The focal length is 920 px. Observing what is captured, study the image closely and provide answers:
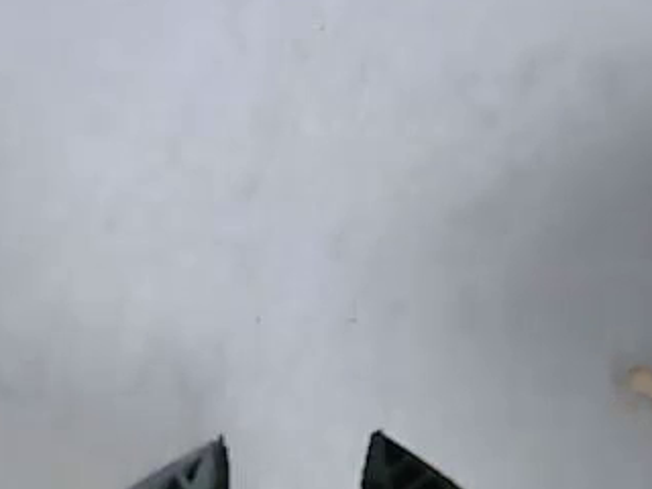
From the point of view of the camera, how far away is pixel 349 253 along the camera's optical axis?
0.183m

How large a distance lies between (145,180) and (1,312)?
0.129ft

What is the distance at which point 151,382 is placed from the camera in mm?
176

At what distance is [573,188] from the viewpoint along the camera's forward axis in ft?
0.610

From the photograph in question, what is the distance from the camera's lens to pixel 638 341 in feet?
0.581

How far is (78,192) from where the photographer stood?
188mm

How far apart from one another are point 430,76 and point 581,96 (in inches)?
1.18

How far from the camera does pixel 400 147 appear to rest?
18.9 cm

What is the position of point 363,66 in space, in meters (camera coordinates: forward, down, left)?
(0.194, -0.037, -0.008)

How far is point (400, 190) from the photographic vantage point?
18.6cm

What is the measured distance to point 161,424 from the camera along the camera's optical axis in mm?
173

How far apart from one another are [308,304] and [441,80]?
0.177 feet

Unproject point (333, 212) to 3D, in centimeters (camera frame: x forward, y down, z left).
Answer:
(18.5, -0.6, -0.1)

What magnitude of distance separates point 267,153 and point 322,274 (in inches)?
1.09

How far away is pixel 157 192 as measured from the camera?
187mm

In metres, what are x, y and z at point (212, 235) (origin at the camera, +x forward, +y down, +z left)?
(0.184, -0.002, 0.023)

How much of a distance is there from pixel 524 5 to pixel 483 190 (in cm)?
4.1
